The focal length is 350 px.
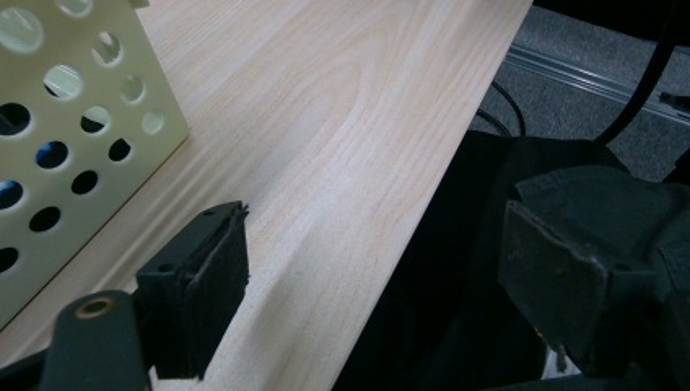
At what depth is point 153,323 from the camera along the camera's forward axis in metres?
0.06

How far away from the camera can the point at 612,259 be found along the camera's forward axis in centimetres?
6.3

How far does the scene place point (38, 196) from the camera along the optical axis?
10.0cm

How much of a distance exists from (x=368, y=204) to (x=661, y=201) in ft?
0.67

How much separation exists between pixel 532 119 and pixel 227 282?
3.863 ft

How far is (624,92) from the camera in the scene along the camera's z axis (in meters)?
1.12

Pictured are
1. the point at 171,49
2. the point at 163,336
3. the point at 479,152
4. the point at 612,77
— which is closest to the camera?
the point at 163,336

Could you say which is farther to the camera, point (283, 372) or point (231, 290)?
point (283, 372)

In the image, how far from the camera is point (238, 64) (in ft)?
0.57

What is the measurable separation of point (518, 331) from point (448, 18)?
180mm

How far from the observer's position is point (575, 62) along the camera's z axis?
118.8 cm

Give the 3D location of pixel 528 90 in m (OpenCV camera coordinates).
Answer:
(0.584, -0.337, 1.123)

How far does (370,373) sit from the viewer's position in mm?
220

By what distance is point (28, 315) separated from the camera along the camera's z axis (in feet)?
0.37

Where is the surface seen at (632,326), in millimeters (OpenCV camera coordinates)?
(50, 23, 61)

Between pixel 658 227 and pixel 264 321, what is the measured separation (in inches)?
9.11
